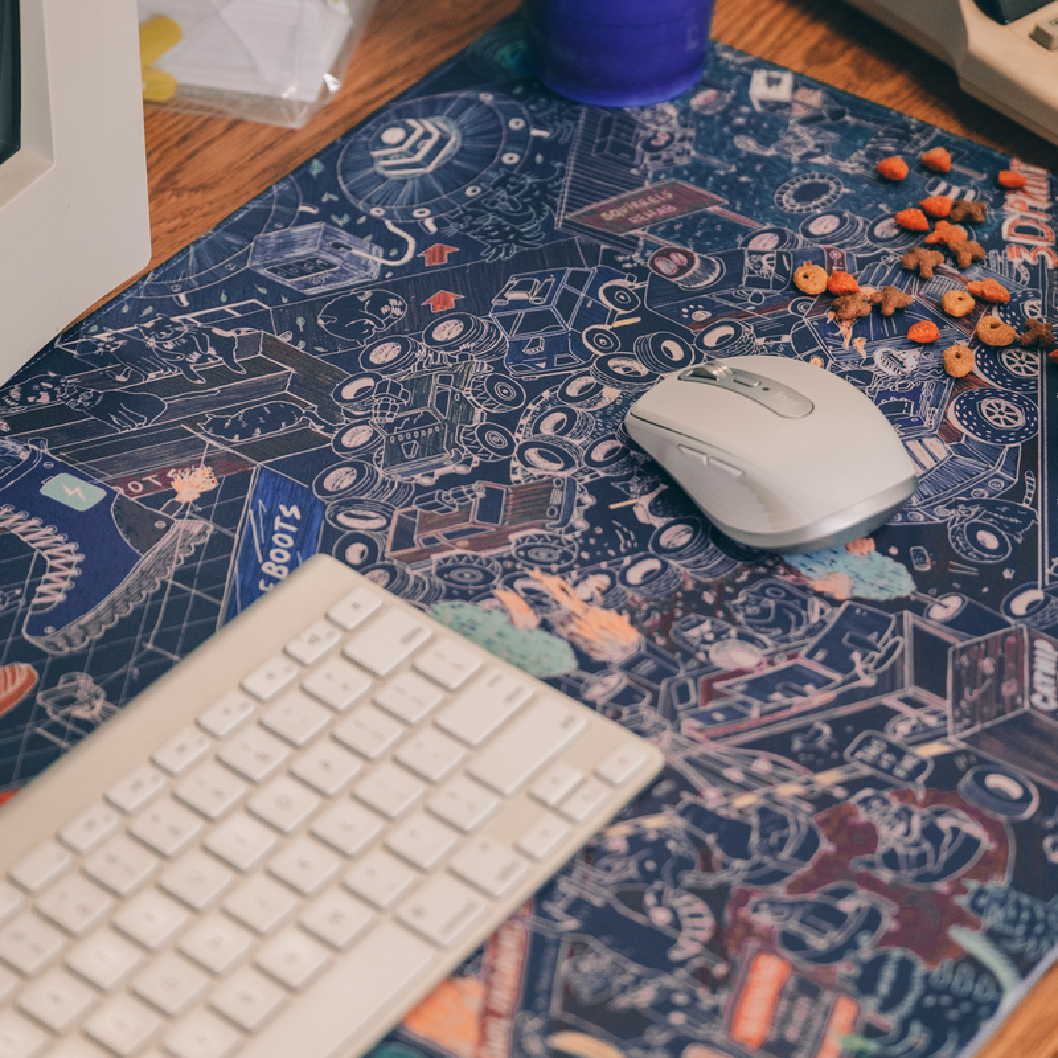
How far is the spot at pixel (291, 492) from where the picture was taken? around 61 cm
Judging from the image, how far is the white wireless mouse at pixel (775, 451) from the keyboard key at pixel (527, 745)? around 13 cm
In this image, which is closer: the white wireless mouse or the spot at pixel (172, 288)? the white wireless mouse
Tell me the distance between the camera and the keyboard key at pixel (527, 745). around 53 cm
